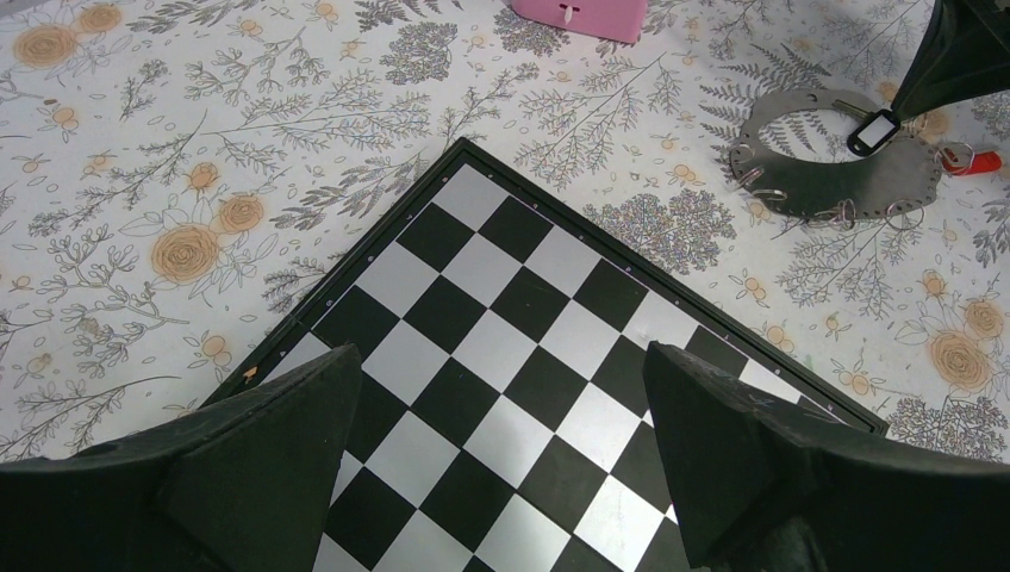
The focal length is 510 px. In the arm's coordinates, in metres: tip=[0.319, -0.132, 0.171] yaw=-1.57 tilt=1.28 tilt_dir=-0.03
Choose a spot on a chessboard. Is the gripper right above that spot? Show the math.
Chessboard: at (499, 310)
Where the gripper would land: (481, 426)
Error right in the picture ≈ 0.009 m
Error up in the picture ≈ 0.066 m
Picture right, in the arm's axes = (cos(yaw), sin(yaw)) = (cos(-1.57), sin(-1.57)) = (0.001, -1.000)
Picture up, in the arm's axes = (-sin(yaw), cos(yaw)) = (1.000, 0.001)
Move = error right * picture right + error up * picture up = 0.009 * (0.001, -1.000) + 0.066 * (1.000, 0.001) = (0.066, -0.009) m
Target = tip + move = (0.319, -0.132) + (0.066, -0.009) = (0.385, -0.141) m
Length of the move = sqrt(0.066^2 + (-0.009)^2) = 0.067 m
Lined up (within 0.02 m)? 0.067 >= 0.02, so no
